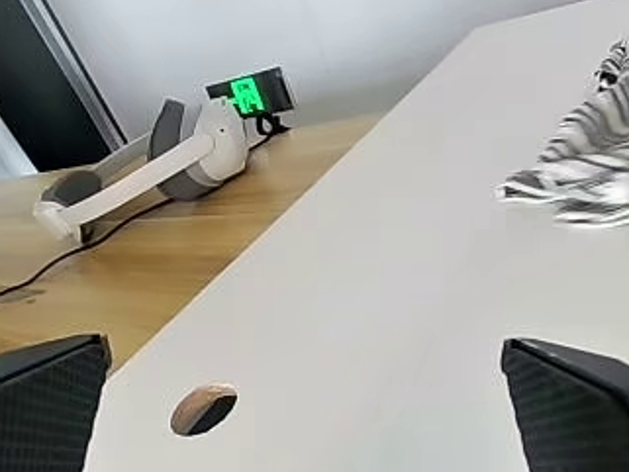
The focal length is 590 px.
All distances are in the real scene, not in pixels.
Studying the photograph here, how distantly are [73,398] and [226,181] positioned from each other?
0.73 meters

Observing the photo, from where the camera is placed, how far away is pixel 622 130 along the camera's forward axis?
1.571 ft

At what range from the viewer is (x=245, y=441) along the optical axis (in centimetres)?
33.8

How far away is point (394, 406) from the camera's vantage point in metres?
0.31

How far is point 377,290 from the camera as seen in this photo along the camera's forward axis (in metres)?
0.43

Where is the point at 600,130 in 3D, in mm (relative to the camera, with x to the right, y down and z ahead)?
(224, -81, 480)

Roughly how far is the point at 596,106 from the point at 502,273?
0.20 metres

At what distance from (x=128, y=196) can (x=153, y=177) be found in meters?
0.04

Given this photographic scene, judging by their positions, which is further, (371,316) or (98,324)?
(98,324)

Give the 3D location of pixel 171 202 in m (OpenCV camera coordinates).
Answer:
(-0.193, -0.043, 0.820)

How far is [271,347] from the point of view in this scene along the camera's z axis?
416mm

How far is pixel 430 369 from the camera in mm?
331

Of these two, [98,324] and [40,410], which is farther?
[98,324]

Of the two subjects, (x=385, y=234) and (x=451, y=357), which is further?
(x=385, y=234)

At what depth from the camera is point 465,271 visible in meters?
0.41

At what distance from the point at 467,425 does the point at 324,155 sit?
1.668ft

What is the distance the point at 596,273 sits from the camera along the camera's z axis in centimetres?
35.1
